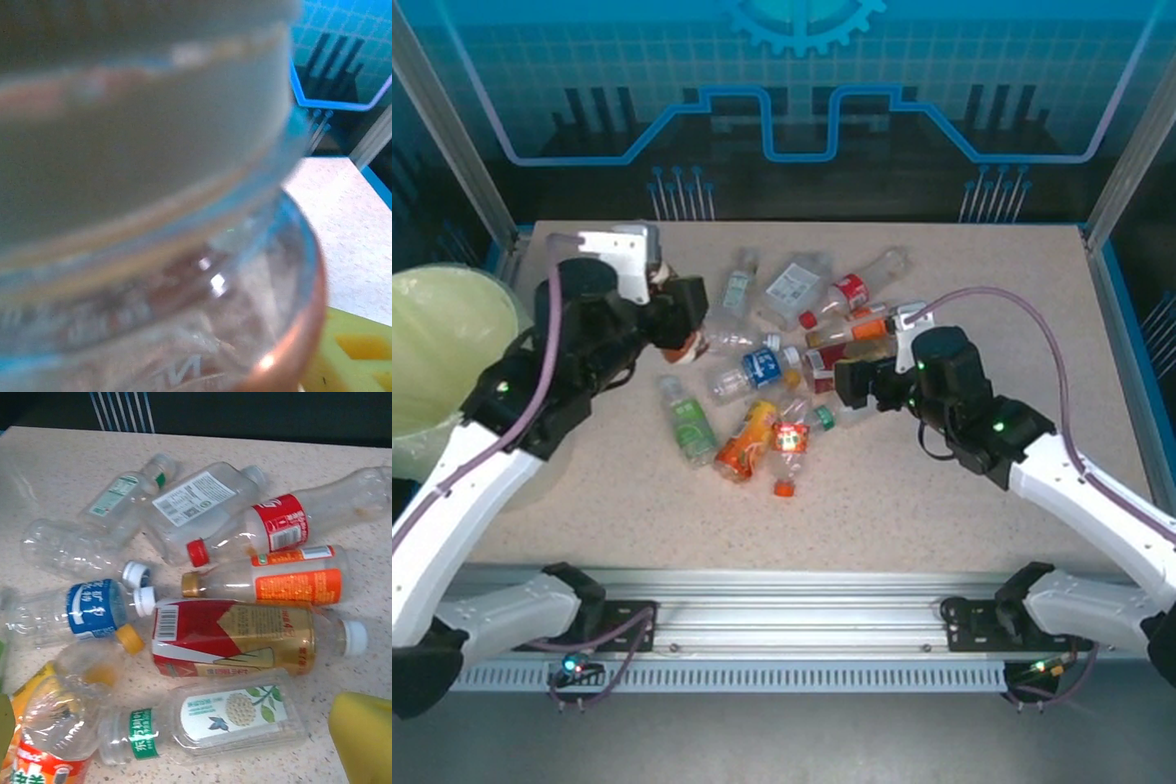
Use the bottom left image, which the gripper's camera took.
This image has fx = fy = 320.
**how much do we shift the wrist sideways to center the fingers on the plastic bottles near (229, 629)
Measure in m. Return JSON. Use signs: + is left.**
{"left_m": -0.052}

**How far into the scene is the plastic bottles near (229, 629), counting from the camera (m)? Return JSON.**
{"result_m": 0.269}

